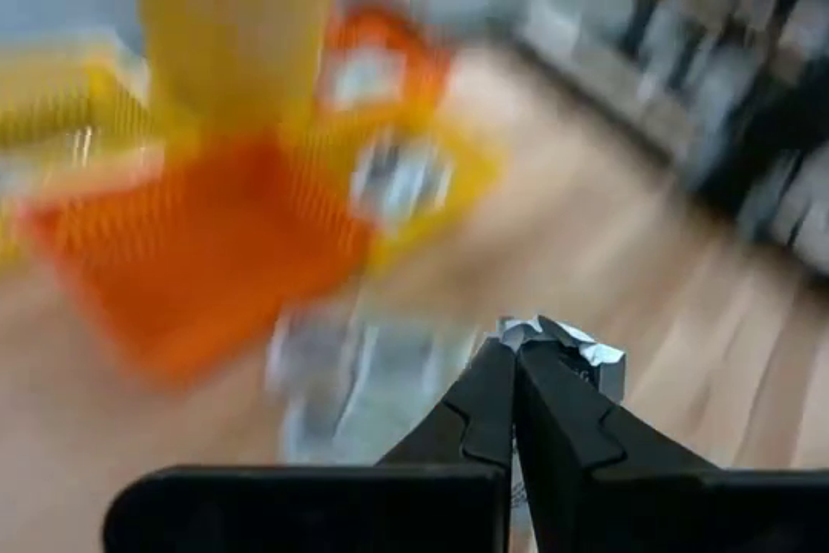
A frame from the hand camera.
**Question:** the yellow basket at pixel (347, 131) or the orange basket at pixel (221, 238) nearer to camera
**Answer:** orange basket

**Question:** Give me the width of the orange basket at pixel (221, 238), please. (in inches)
**Answer:** 5.8

